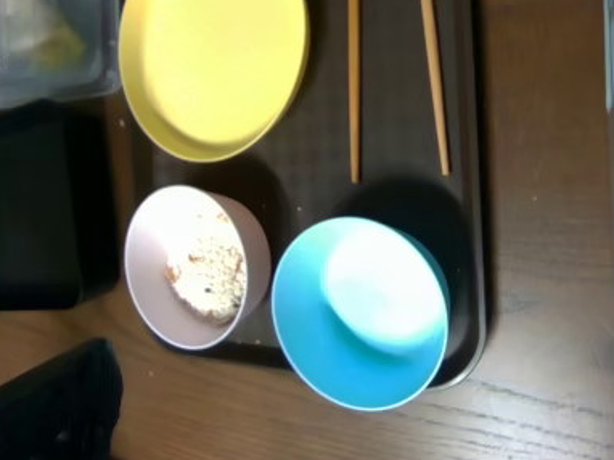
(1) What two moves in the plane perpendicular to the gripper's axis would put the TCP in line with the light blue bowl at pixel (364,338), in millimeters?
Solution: 2 millimeters to the left, 176 millimeters down
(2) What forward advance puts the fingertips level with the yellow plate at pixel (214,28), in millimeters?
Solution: ~350 millimeters
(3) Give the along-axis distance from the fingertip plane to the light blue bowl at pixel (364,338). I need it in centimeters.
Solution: ~21.8 centimeters
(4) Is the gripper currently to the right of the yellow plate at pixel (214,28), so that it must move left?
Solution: yes
